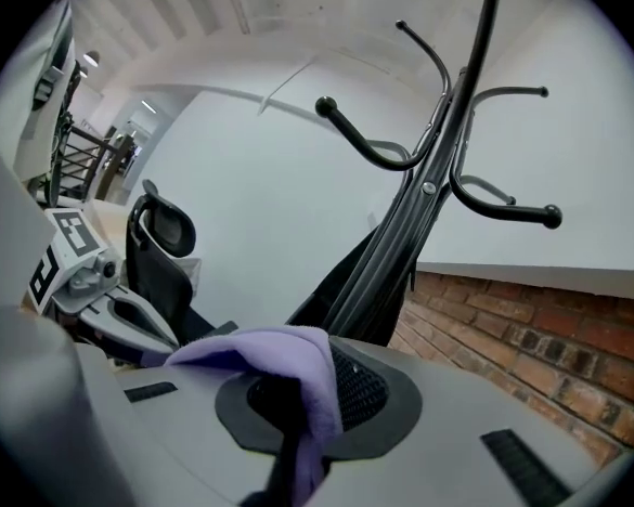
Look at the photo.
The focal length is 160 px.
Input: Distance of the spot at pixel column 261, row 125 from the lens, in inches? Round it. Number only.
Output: 45
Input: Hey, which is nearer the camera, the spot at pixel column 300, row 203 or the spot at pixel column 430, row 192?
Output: spot at pixel column 430, row 192
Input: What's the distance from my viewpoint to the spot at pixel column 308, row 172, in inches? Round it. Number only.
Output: 44
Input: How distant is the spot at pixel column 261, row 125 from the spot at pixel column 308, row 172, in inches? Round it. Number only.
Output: 25
